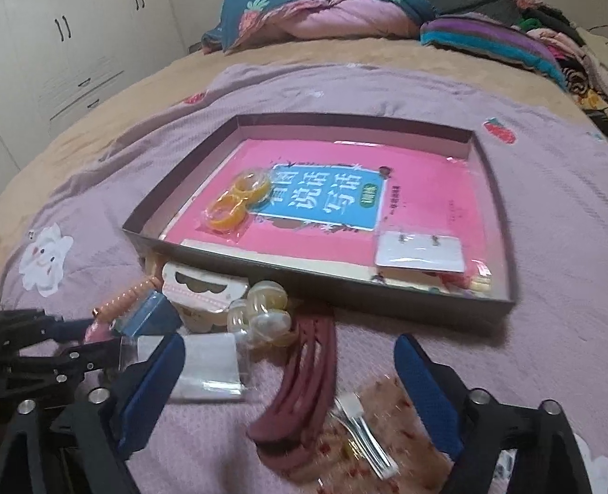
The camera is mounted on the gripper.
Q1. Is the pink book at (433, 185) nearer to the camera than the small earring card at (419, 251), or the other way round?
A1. small earring card

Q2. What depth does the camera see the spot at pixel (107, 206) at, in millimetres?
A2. 314

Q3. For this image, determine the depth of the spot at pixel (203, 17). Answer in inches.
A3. 75

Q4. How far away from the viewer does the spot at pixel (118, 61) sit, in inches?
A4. 65

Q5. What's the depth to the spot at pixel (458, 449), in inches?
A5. 2

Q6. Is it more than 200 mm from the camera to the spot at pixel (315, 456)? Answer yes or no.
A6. No.

